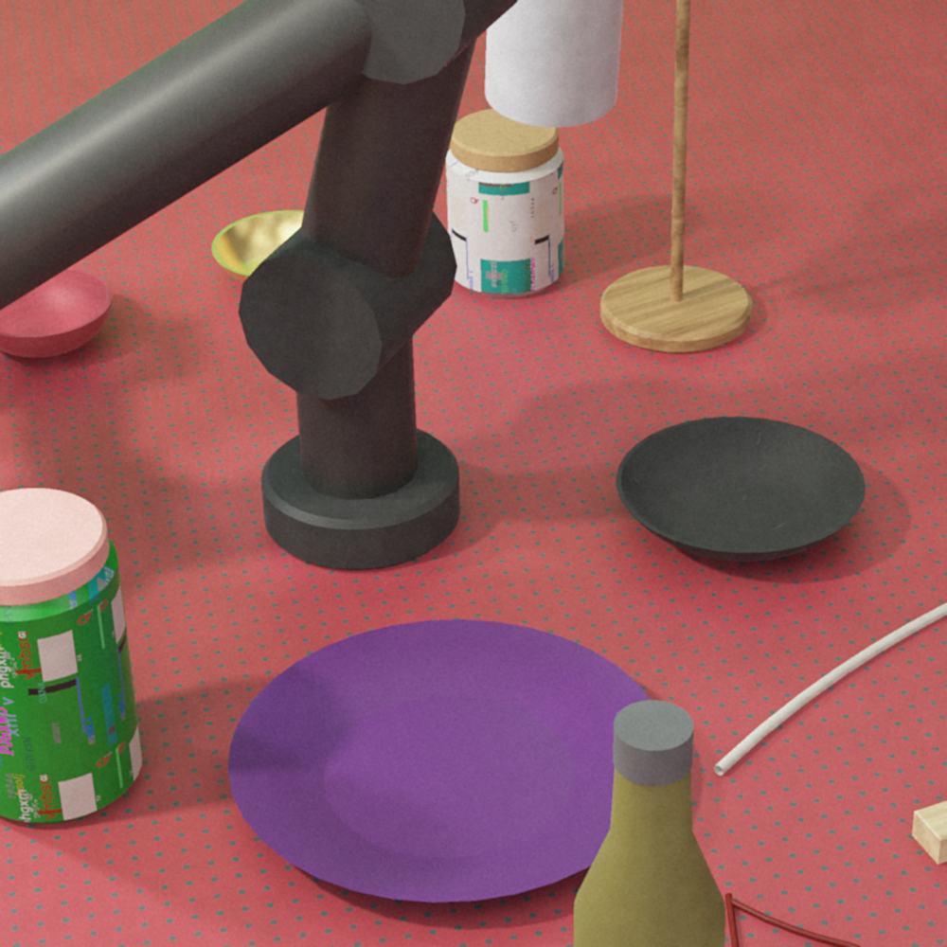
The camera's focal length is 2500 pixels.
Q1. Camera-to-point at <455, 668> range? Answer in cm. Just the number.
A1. 133

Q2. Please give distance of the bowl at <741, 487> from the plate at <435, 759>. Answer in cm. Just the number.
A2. 30

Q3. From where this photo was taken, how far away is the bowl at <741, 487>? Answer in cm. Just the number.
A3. 148

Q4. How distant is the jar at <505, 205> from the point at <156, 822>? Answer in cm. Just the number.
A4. 56

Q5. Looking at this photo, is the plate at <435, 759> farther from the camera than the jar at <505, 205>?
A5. no

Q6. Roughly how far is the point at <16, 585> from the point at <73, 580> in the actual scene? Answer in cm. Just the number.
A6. 3

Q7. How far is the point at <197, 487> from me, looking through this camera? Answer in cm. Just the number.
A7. 150

